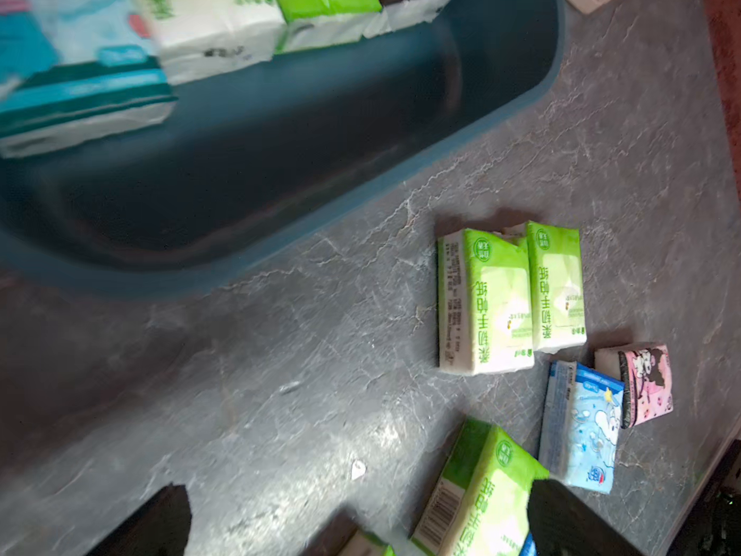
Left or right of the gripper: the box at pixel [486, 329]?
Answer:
Right
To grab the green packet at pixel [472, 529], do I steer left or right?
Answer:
Right
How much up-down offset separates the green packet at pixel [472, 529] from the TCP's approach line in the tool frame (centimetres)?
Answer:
Down 8.9 centimeters
